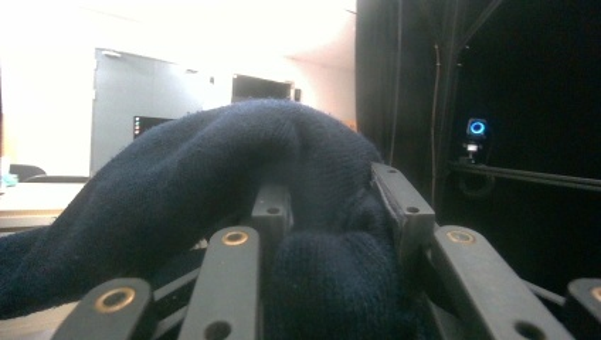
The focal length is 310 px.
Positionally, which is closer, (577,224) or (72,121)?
(577,224)

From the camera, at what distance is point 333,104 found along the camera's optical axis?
5511 millimetres

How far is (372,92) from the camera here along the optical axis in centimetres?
216.3

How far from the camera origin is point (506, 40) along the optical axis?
1399mm

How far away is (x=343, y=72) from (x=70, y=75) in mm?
4054

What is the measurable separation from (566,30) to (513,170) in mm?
577

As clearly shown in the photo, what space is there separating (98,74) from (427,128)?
407.2 cm

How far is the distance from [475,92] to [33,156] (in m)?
4.680

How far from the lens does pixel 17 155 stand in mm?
3650

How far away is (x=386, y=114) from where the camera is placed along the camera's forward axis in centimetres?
214.1

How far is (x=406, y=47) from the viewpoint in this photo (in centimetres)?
151.3

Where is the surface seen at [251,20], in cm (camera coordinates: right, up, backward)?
(-68.4, 205.6, -421.8)

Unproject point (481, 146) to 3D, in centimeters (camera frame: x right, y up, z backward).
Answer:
(88.0, 11.4, -149.7)

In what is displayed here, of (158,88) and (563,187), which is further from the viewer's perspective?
(158,88)

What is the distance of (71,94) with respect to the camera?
3.805m

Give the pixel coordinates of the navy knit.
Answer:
[234,186]

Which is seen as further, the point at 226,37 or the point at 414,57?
the point at 226,37

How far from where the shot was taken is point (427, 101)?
1.566 meters
